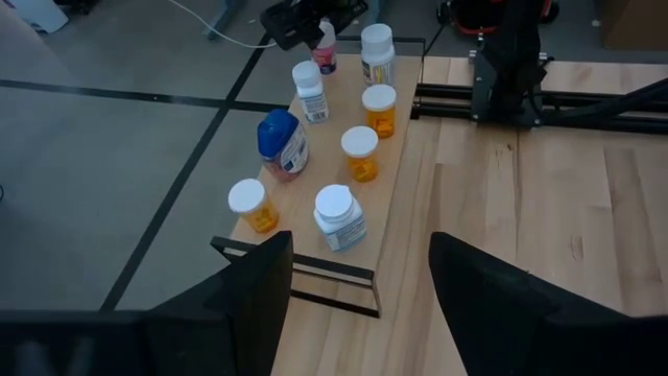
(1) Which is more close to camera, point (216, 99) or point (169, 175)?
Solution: point (169, 175)
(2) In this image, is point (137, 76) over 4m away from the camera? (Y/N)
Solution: N
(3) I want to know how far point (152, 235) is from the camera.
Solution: about 1.68m
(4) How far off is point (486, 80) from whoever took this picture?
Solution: about 0.68m
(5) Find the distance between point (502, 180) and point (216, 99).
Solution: about 1.98m
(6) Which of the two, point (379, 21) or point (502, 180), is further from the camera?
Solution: point (379, 21)
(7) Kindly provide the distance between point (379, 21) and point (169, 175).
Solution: about 1.68m
